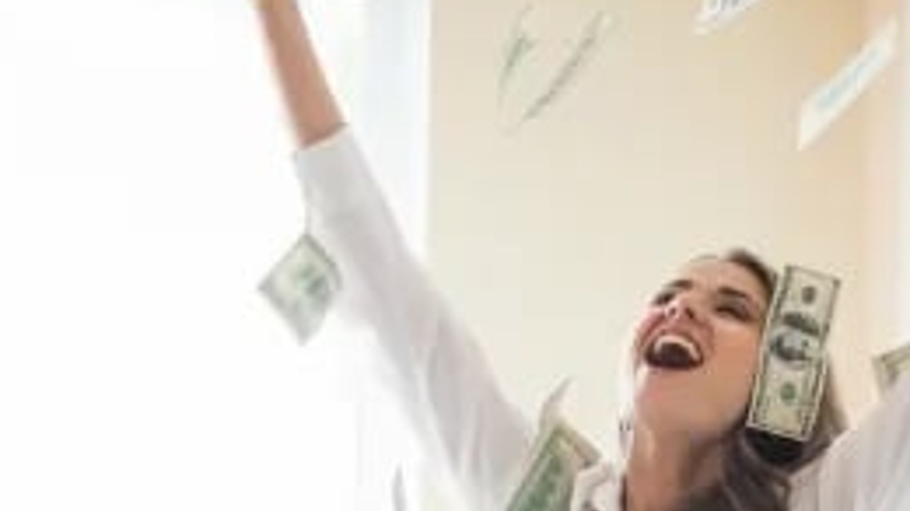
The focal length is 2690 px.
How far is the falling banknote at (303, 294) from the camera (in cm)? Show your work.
Endpoints: (276, 315), (332, 259)
Actual size ≈ 7.8 cm
Size in pixels = √((332 - 276)² + (315 - 259)²) = 79 px
Distance from the camera = focal length · actual size / size in pixels = 2690 · 7.8 / 79 = 265.6 cm
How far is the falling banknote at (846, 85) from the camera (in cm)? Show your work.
Endpoints: (795, 136), (896, 36)
Actual size ≈ 17.1 cm
Size in pixels = √((896 - 795)² + (136 - 36)²) = 142 px
Distance from the camera = focal length · actual size / size in pixels = 2690 · 17.1 / 142 = 323.9 cm
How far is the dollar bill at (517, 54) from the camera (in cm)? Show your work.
Endpoints: (531, 11), (497, 92)
Actual size ≈ 13.6 cm
Size in pixels = √((531 - 497)² + (92 - 11)²) = 88 px
Distance from the camera = focal length · actual size / size in pixels = 2690 · 13.6 / 88 = 415.7 cm
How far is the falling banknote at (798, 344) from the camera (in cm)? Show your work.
Endpoints: (813, 269), (776, 440)
Actual size ≈ 16.6 cm
Size in pixels = √((813 - 776)² + (440 - 269)²) = 175 px
Distance from the camera = focal length · actual size / size in pixels = 2690 · 16.6 / 175 = 255.2 cm
